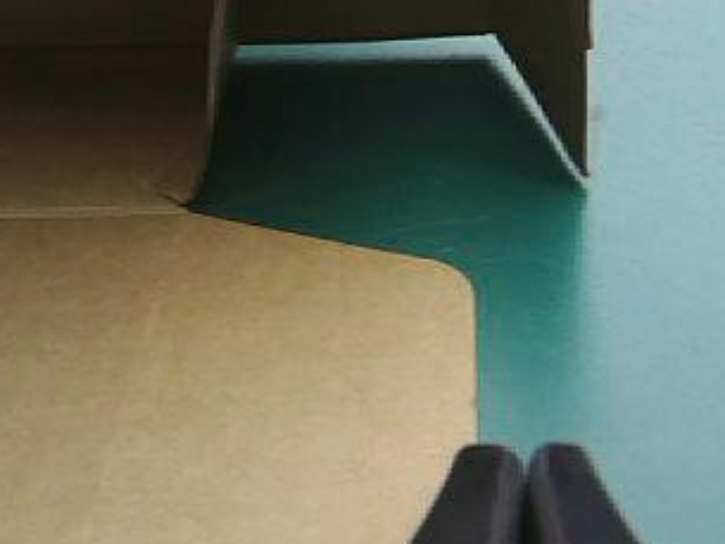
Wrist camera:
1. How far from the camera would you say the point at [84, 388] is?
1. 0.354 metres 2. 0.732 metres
1
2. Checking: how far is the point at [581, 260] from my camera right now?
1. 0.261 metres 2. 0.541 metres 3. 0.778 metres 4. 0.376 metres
4
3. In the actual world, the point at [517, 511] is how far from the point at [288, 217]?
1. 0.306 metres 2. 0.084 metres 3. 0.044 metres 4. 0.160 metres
1
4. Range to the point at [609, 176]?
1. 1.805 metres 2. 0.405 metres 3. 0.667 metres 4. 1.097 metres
2
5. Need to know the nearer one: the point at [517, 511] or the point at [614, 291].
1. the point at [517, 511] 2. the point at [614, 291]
1
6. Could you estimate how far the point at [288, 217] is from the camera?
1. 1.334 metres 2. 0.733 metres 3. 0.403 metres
3
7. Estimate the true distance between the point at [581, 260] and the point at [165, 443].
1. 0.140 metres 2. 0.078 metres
1
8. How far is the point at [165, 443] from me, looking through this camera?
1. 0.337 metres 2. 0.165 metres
1
